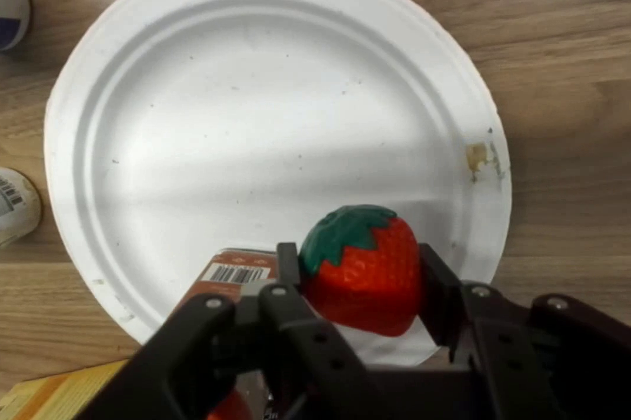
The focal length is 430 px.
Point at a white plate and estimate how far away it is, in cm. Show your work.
Pixel: (251, 112)
Endpoints: (49, 183), (494, 106)
Size in the image = √((494 - 49)² + (183 - 106)²) = 452 px
True size ≈ 20.8 cm
Distance from the camera = focal length · true size / size in the image = 430 · 20.8 / 452 = 19.8 cm
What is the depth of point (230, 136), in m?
0.210
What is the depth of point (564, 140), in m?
0.180
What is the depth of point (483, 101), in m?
0.163
